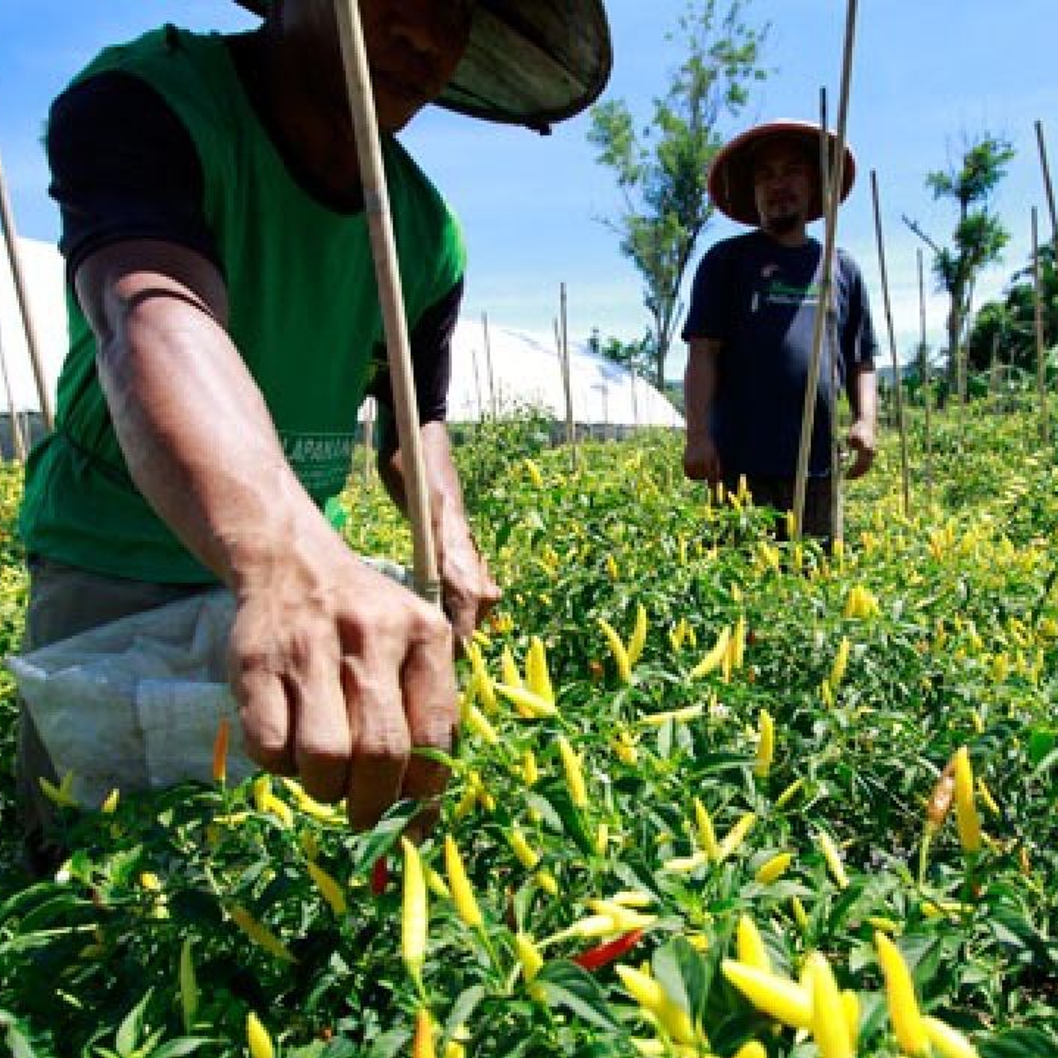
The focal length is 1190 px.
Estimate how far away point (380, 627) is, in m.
0.932
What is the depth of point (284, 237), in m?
1.425
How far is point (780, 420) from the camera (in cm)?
281.8
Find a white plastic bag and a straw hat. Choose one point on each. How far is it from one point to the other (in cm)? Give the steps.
White plastic bag: pixel (140, 698), depth ≈ 120.5 cm
Straw hat: pixel (740, 168), depth ≈ 315.1 cm
Gap across the image ≈ 143.8 cm
Depth gap = 315.1 − 120.5 = 194.6 cm
Distance = √(gap across the image² + depth gap²) = √(143.8² + 194.6²) = 242.0 cm
